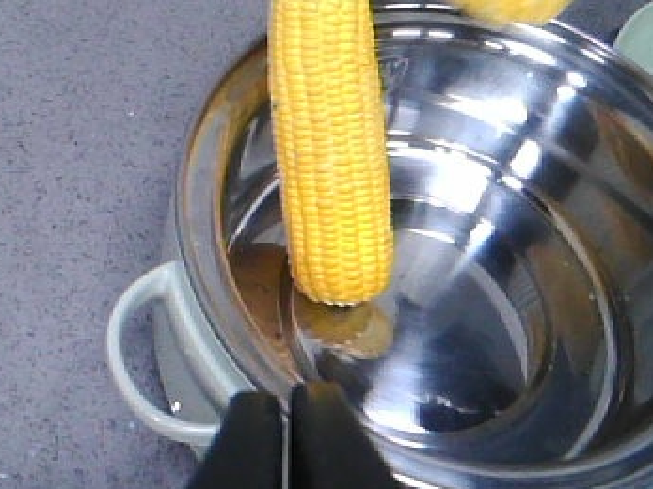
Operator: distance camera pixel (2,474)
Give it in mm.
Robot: 412 millimetres
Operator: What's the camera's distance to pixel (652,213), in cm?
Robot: 43 centimetres
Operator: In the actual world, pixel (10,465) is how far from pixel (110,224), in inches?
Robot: 5 inches
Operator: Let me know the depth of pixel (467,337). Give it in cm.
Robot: 47 centimetres
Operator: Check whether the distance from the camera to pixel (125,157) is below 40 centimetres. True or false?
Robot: false
